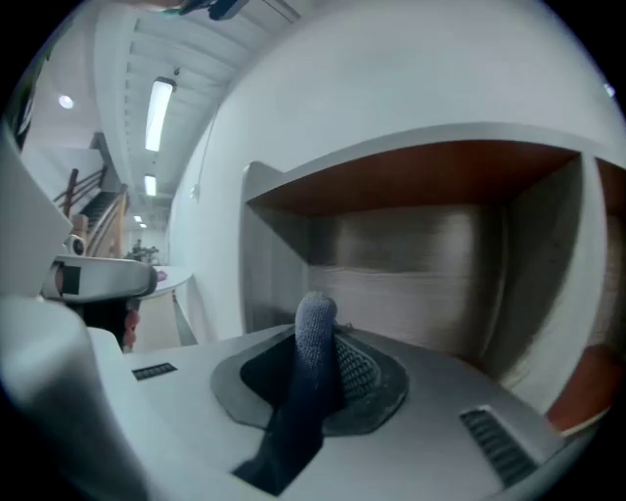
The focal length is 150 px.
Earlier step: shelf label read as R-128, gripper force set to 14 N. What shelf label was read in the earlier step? The shelf label was read as R-128.
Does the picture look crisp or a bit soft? A bit soft and hazy.
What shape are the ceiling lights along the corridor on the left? Long, narrow rectangles.
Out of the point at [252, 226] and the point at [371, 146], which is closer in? Of the point at [371, 146] and the point at [252, 226], the one nearer the lens is the point at [371, 146].
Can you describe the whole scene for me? A wide, curved view shows a pale gripper in the foreground with a dark, fabric-like piece at its middle. Ahead is an open shelf compartment with reddish-brown surfaces against a white wall. On the left, a corridor with ceiling lights runs back past a staircase.
